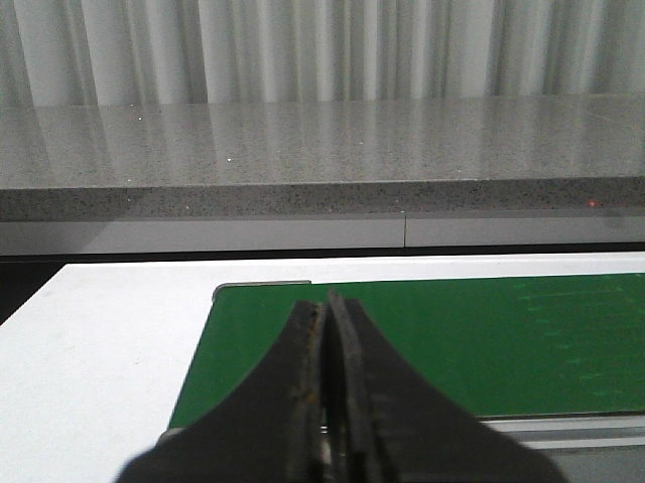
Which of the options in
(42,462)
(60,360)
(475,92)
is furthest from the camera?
(475,92)

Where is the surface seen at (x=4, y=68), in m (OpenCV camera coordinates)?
(-0.684, -0.323, 1.068)

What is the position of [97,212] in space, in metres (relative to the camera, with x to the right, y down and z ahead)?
(-0.268, -0.007, 0.591)

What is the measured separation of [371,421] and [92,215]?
594mm

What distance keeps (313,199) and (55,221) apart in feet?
1.019

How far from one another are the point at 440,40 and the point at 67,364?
94.7 centimetres

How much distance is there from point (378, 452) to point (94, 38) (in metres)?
1.149

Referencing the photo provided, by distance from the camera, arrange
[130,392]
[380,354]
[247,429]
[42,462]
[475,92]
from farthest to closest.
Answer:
1. [475,92]
2. [130,392]
3. [42,462]
4. [380,354]
5. [247,429]

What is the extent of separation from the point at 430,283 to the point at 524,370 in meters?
0.113

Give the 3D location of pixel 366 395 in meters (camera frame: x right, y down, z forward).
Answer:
(0.007, 0.027, 0.077)

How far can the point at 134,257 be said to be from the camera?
621mm

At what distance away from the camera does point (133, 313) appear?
1.654 ft

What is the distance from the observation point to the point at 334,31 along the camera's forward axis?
105.0cm

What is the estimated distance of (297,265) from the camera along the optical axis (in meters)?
0.588

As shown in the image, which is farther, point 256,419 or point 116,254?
point 116,254

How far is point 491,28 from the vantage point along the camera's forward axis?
1.056 m

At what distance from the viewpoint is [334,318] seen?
0.111m

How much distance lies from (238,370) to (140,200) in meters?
0.341

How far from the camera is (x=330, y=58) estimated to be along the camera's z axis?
3.504 ft

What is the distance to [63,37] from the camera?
41.16 inches

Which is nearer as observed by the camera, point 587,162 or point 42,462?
point 42,462

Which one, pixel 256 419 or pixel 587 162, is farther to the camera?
pixel 587 162

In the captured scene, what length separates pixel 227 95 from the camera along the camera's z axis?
1.114m
